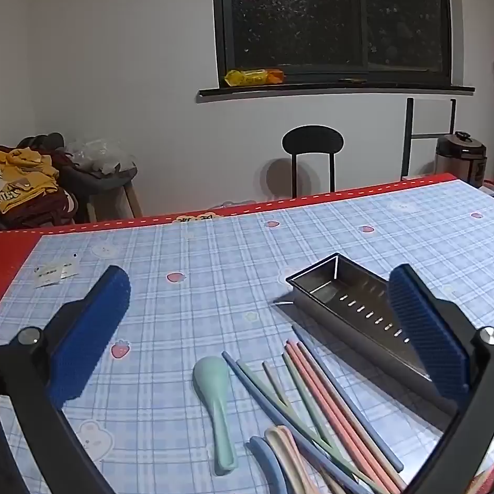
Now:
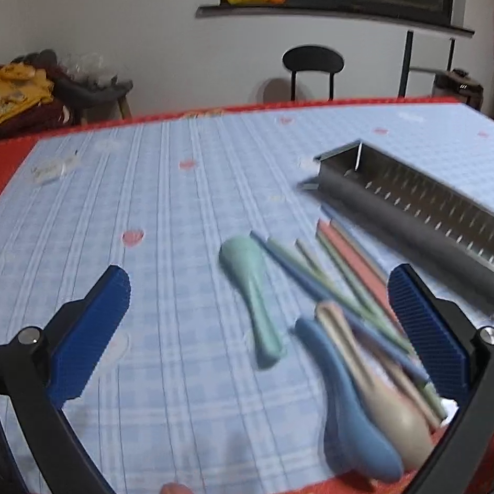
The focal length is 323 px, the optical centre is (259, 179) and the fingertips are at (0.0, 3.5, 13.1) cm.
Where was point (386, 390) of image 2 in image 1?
out of view
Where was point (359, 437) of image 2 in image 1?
out of view
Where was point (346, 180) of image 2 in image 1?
[315, 302]
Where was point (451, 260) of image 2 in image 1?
[412, 380]
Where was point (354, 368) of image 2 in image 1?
[294, 482]
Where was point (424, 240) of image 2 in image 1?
[388, 361]
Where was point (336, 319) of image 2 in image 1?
[285, 440]
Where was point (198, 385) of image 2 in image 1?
[165, 483]
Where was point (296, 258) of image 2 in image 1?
[260, 380]
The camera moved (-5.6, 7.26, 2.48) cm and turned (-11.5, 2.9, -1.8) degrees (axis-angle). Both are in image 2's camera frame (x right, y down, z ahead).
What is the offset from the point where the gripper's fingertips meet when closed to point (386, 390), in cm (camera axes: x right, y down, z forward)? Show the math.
Same point in image 1: out of view, so can't triangulate
Depth by eye ≈ 17.6 cm
Right of the camera ≈ 8.8 cm
Down from the camera ≈ 14.7 cm
Offset = (right, down, depth) - fingertips = (8.8, 14.7, 17.6) - (0.0, 3.5, 13.1) = (8.8, 11.2, 4.5) cm
Between the fingers? no
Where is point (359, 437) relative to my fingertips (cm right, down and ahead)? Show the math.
Same point in image 1: out of view, so can't triangulate
Depth by eye ≈ 14.0 cm
Right of the camera ≈ 6.0 cm
Down from the camera ≈ 15.5 cm
Offset = (right, down, depth) - fingertips = (6.0, 15.5, 14.0) - (0.0, 3.5, 13.1) = (6.0, 12.0, 0.9) cm
Between the fingers? no
